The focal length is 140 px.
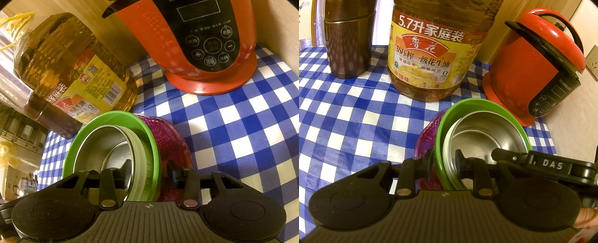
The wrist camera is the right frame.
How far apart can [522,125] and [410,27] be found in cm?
33.1

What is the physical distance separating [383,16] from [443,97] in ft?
0.913

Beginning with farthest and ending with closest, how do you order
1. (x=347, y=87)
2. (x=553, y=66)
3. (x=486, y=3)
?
(x=347, y=87) > (x=553, y=66) > (x=486, y=3)

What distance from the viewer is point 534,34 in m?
0.189

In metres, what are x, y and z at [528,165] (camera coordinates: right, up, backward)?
(0.092, -0.052, -0.127)

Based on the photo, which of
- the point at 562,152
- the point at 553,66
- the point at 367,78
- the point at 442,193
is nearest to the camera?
the point at 442,193

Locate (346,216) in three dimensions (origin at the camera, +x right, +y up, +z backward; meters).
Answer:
(-0.040, -0.040, -0.035)

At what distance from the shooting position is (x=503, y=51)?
271mm

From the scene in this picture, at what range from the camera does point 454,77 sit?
9.30 inches

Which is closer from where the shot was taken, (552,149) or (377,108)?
(377,108)

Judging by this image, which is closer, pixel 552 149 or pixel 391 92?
pixel 391 92

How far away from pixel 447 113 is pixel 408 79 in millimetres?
118

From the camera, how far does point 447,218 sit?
44 mm

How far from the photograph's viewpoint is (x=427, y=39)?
6.39 inches

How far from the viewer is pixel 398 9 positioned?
0.143 m

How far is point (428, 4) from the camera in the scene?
0.126 meters

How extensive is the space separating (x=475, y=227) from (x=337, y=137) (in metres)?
0.238

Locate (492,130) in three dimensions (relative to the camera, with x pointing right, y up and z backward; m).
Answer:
(0.068, -0.017, -0.189)

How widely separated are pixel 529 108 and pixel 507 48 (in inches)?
5.61

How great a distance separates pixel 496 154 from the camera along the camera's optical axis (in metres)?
0.170

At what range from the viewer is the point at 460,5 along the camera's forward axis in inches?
5.05

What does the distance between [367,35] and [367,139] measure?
0.204 m

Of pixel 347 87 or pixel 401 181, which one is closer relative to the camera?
pixel 401 181
